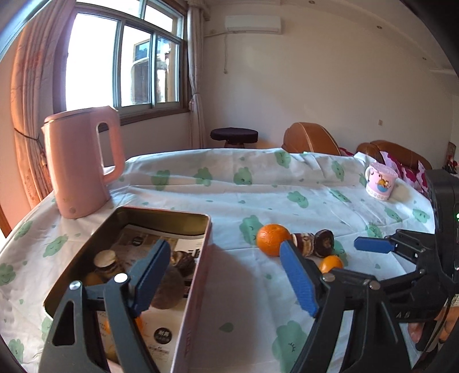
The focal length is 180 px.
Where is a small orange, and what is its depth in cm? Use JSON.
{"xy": [271, 235], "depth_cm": 21.5}
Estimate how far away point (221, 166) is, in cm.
41.2
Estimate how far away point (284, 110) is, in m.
2.148
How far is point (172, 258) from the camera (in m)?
0.184
